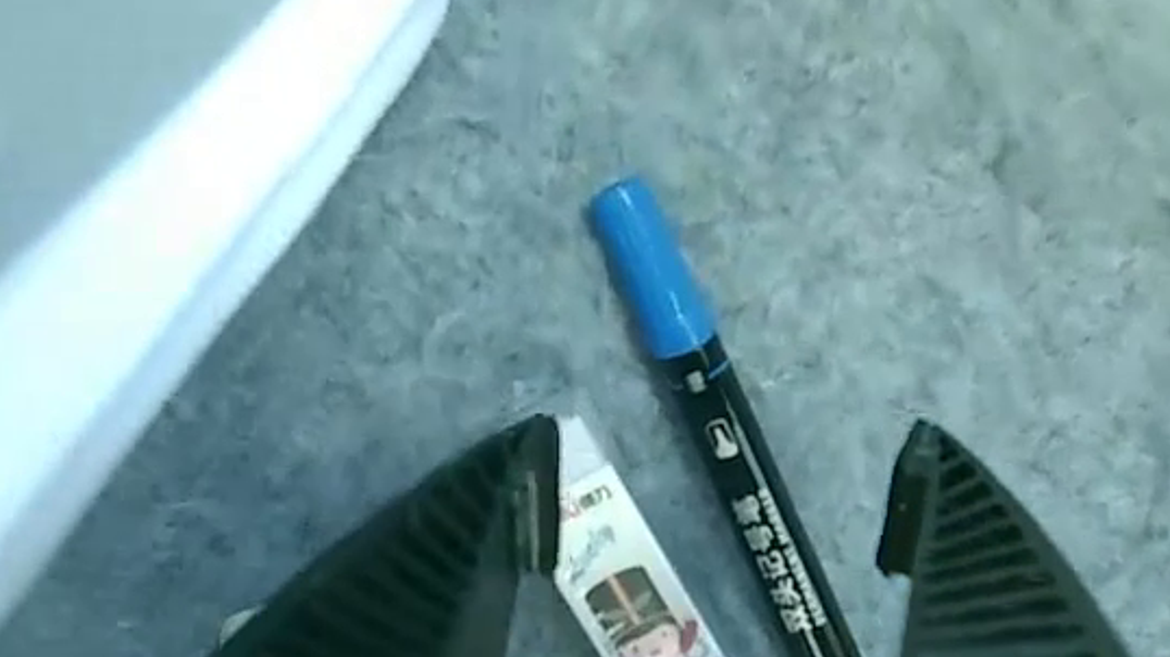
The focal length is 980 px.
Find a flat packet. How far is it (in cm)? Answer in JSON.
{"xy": [646, 616], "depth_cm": 14.3}
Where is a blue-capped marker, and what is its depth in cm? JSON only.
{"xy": [755, 497], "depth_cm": 14.6}
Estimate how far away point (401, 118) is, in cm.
14.3
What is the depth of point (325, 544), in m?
0.156
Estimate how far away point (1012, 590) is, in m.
0.094
